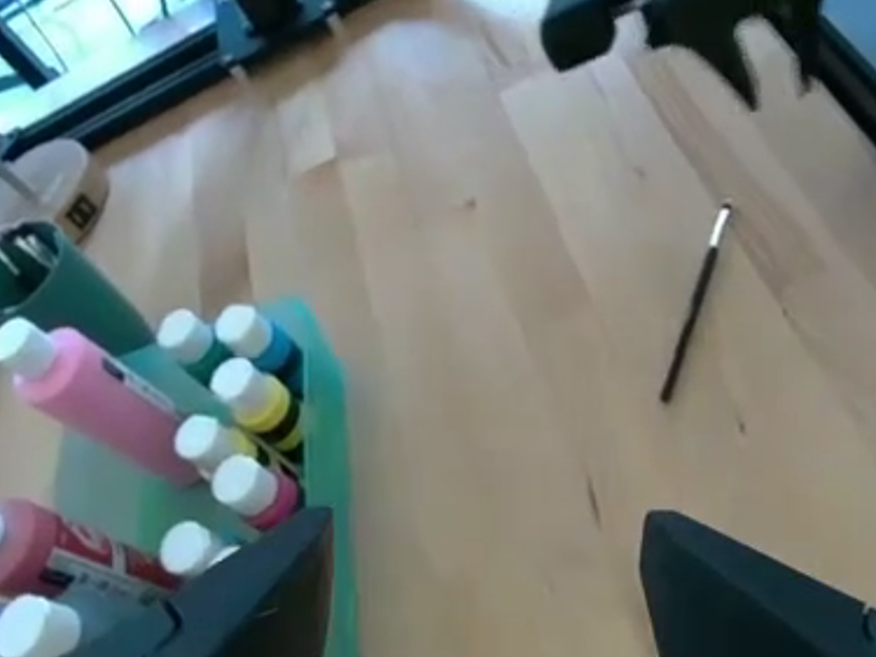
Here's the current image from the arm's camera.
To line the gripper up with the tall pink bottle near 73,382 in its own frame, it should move 20.3 centimetres left and 7.4 centimetres down.
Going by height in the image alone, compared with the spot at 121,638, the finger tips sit higher.
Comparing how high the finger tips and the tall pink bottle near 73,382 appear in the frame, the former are lower.
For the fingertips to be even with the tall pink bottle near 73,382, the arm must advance 30.6 centimetres.
